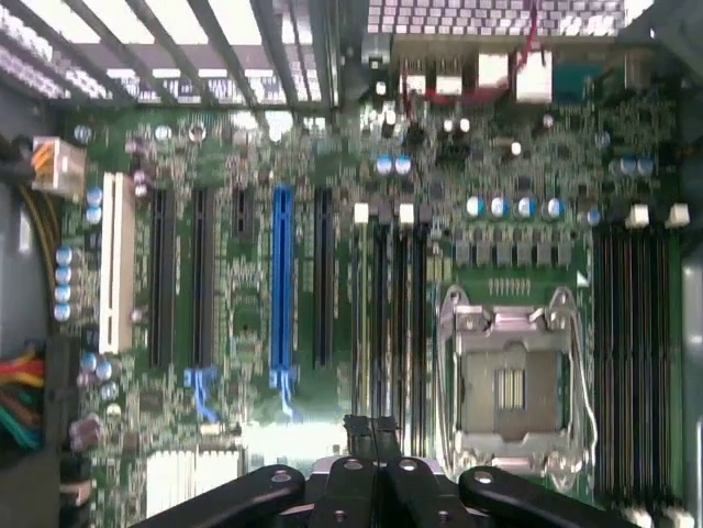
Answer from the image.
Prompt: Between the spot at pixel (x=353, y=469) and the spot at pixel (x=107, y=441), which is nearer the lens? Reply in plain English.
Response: Comparing the spot at pixel (x=107, y=441) with the spot at pixel (x=353, y=469), the nearer to the camera is the spot at pixel (x=353, y=469).

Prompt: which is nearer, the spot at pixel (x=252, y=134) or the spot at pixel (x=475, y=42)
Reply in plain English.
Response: Between the spot at pixel (x=252, y=134) and the spot at pixel (x=475, y=42), the one that comes first in depth is the spot at pixel (x=475, y=42).

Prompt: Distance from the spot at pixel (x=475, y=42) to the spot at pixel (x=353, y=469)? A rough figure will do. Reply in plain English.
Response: Going straight from the spot at pixel (x=353, y=469) to the spot at pixel (x=475, y=42) covers 184 mm.

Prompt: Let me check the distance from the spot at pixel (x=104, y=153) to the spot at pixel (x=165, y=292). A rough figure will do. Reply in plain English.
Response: distance from the spot at pixel (x=104, y=153) to the spot at pixel (x=165, y=292) is roughly 80 mm

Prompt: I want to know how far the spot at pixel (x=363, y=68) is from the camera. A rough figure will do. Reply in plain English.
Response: The camera is separated from the spot at pixel (x=363, y=68) by 211 mm.

